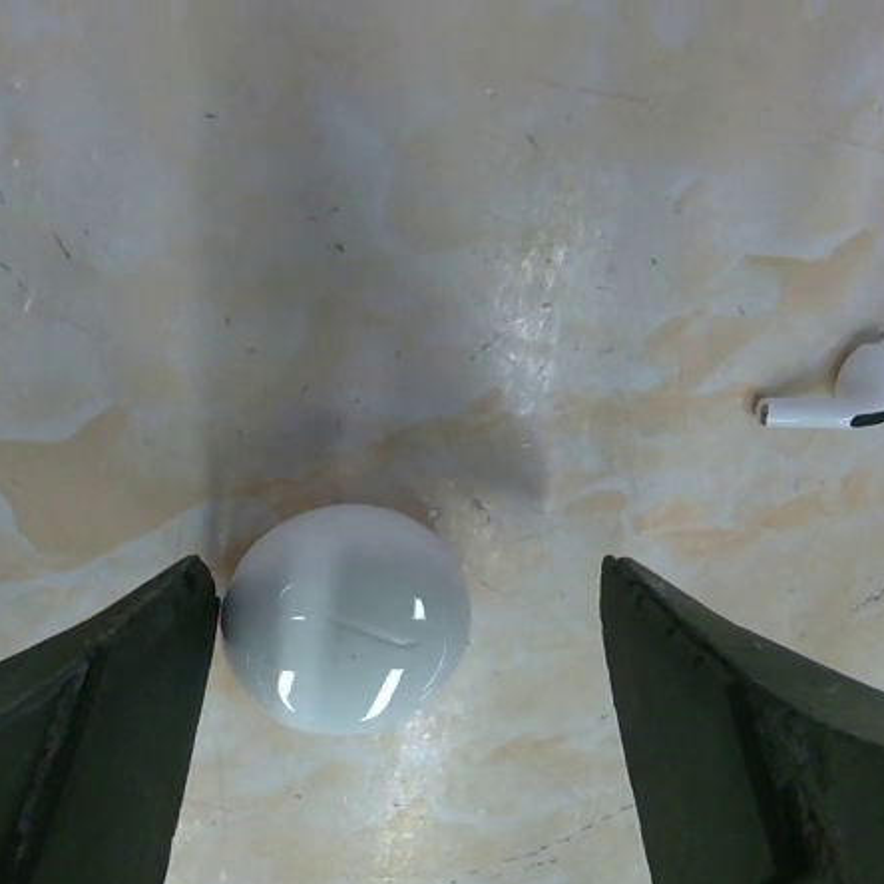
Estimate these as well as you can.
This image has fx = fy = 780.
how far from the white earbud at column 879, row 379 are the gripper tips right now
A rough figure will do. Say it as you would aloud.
ten centimetres

